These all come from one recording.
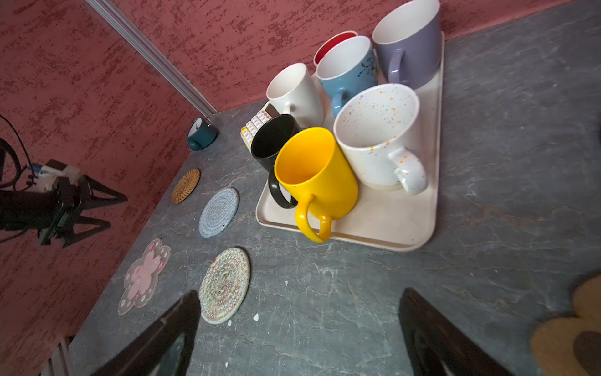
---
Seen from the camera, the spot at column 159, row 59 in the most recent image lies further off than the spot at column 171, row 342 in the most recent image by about 60 centimeters.
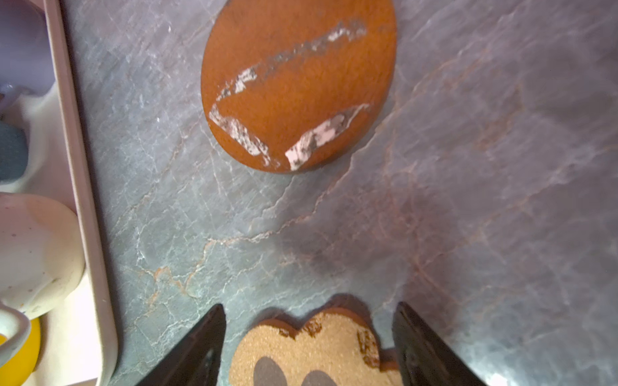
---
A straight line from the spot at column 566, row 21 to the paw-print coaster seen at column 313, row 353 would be 17 centimeters long.
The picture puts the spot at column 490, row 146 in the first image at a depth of 24 centimeters.
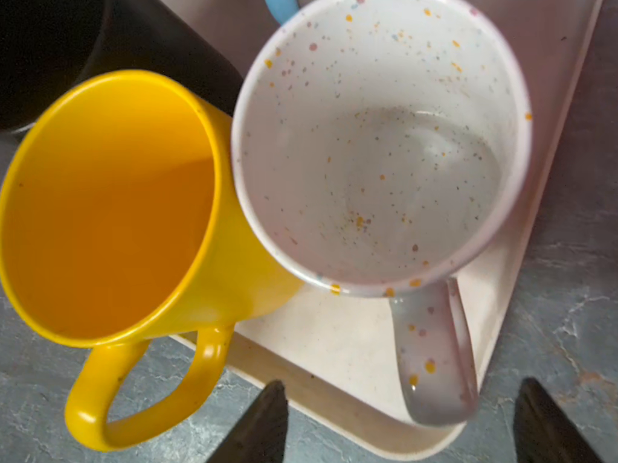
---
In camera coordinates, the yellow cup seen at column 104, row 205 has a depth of 18 centimeters.
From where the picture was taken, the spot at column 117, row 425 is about 17 centimeters away.
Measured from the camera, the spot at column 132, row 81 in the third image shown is 14 centimeters away.
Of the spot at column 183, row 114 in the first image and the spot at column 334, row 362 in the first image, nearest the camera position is the spot at column 334, row 362 in the first image.
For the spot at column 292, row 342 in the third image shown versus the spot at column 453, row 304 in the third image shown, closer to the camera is the spot at column 453, row 304 in the third image shown.
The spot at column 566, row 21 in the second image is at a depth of 9 centimeters.
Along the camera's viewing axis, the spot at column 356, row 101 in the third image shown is 17 centimeters out.
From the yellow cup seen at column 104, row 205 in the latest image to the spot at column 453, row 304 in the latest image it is 14 centimeters.
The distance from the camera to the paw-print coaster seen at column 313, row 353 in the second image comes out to 11 centimeters.
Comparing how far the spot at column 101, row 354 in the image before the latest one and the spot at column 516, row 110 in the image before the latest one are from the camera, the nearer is the spot at column 516, row 110 in the image before the latest one.
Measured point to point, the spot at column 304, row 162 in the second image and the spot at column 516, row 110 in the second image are 9 centimeters apart.
